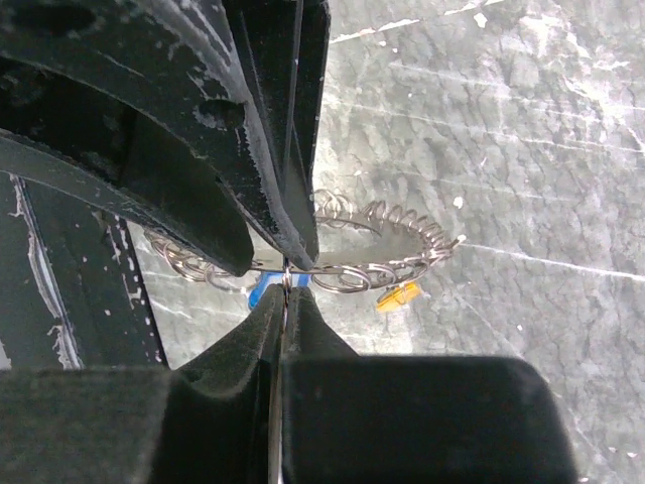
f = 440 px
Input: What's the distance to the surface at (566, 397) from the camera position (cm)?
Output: Roughly 31.4 cm.
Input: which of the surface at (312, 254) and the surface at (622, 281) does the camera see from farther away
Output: The surface at (622, 281).
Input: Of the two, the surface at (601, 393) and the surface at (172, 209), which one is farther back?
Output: The surface at (601, 393).
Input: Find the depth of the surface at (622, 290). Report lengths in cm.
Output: Roughly 29.9 cm.
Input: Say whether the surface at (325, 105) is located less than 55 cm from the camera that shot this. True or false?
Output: True.
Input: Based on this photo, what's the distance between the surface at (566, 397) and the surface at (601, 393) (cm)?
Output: Roughly 2.4 cm.
